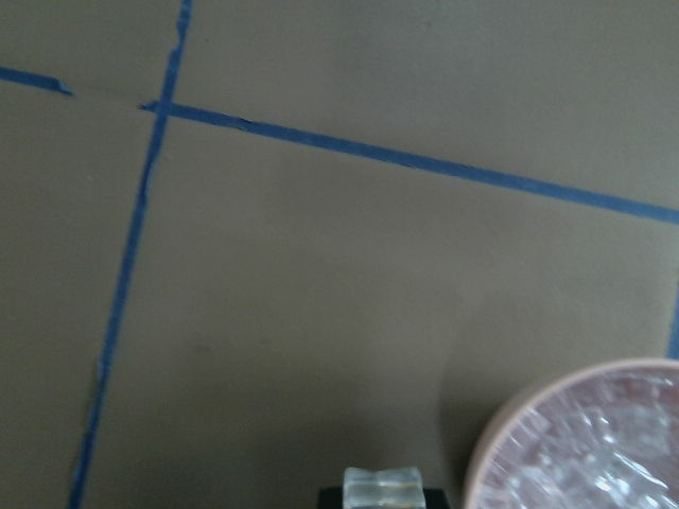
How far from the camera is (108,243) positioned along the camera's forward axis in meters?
0.378

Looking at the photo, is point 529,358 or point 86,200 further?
point 86,200

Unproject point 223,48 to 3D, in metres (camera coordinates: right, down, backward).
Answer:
(-0.091, -0.158, -0.378)

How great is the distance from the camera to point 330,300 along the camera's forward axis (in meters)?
0.368

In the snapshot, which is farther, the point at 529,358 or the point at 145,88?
the point at 145,88

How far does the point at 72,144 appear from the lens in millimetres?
383

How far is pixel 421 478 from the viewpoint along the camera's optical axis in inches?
14.12

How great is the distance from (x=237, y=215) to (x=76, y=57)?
0.180 m

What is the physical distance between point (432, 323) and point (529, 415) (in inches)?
3.61

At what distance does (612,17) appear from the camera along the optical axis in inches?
14.24

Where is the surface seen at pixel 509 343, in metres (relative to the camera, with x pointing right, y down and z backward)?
(0.124, 0.066, -0.359)

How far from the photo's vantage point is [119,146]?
1.248ft

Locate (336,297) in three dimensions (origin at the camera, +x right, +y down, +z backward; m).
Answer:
(-0.003, 0.033, -0.367)

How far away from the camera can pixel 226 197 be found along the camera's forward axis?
374 millimetres

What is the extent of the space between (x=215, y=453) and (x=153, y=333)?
10.2 centimetres

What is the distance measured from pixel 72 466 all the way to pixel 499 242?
36.5 cm

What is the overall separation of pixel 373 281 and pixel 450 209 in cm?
7.8

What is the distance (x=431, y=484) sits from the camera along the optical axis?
14.10 inches

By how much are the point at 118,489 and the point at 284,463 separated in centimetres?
13.0

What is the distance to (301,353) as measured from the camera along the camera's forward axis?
1.206 ft
